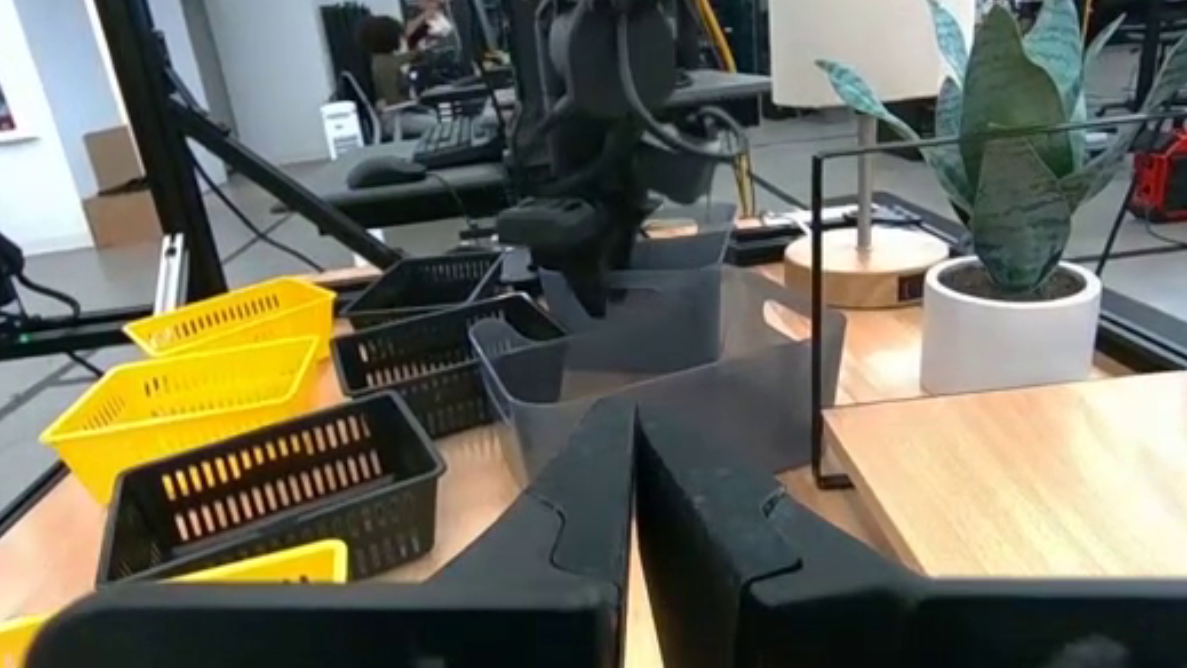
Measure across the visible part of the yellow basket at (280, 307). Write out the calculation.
Actual span ≈ 14.5 cm
Opposite edges: (152, 315), (332, 318)
Apparent span = √((332 − 152)² + (318 − 315)²) = 180 px
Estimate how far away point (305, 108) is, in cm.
433.3
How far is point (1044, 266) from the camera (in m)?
0.434
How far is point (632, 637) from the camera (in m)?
0.314
